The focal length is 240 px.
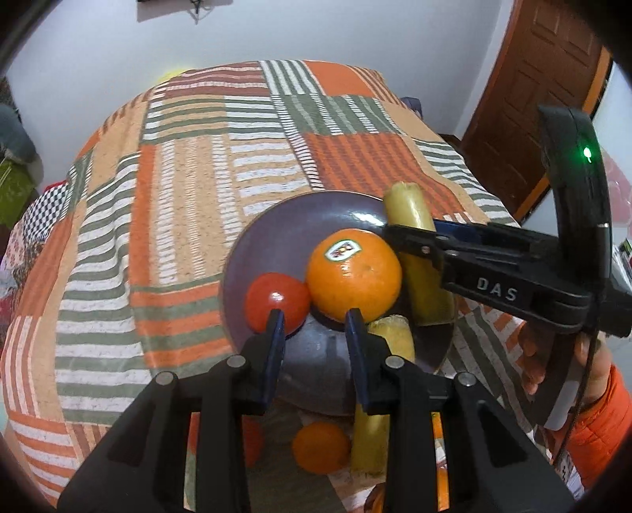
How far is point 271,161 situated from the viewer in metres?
0.27

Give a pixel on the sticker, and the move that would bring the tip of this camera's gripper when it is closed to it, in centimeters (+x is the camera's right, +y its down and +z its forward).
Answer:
(343, 250), offset (1.7, -3.8, 2.0)

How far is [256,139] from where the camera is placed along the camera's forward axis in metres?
0.28

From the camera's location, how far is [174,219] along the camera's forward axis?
0.20 m

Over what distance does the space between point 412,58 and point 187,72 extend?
1.40m

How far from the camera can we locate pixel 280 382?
147mm

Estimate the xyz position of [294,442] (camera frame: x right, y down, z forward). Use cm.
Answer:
(-1.4, 11.3, 11.4)

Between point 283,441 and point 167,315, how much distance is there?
128mm

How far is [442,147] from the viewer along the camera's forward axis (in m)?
0.40

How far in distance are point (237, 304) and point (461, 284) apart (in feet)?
0.48

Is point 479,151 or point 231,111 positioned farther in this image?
point 479,151

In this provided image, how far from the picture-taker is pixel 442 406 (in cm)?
6.1

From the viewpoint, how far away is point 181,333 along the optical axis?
158mm

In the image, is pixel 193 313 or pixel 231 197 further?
pixel 231 197

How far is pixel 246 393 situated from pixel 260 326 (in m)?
0.08

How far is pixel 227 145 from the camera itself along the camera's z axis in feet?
0.87

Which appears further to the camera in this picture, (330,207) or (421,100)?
(421,100)

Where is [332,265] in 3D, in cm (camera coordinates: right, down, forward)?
(1.0, 0.7, 14.9)
